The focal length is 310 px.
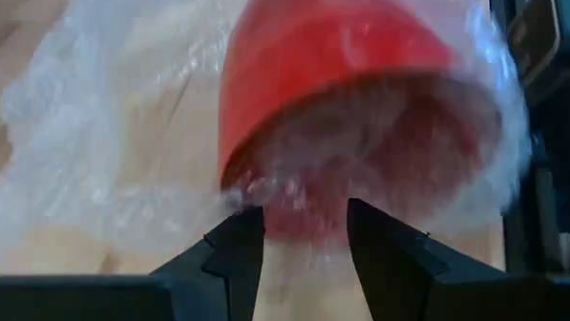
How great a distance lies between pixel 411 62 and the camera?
0.237 feet

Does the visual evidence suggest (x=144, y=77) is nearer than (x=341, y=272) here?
No

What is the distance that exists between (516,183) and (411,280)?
0.117 metres

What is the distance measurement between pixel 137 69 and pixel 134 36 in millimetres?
38

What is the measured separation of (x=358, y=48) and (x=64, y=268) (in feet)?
0.593

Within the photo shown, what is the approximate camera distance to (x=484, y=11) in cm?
20.0

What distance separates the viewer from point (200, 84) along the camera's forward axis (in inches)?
8.17

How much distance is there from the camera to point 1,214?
0.183 m

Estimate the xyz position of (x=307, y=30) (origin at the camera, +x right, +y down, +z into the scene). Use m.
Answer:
(0.006, -0.034, 0.082)

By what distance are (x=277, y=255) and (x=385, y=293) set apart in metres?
0.078

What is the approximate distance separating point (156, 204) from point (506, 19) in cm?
24.0

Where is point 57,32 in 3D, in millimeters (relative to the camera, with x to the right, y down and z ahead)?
(-199, -112, 265)

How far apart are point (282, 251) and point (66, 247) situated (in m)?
0.120

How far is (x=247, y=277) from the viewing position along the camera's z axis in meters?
0.075

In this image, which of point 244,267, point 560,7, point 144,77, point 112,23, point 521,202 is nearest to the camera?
point 244,267

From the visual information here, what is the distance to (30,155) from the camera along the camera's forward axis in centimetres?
20.2

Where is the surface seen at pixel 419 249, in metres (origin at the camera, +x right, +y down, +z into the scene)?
(0.030, 0.020, 0.069)

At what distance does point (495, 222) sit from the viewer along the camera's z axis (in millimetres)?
141

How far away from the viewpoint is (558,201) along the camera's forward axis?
0.128m

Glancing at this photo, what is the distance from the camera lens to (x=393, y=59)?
72 mm

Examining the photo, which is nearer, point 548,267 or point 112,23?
point 548,267

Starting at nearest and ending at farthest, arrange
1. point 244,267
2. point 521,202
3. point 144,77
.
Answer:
point 244,267, point 521,202, point 144,77

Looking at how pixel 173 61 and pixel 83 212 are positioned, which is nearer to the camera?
pixel 83 212
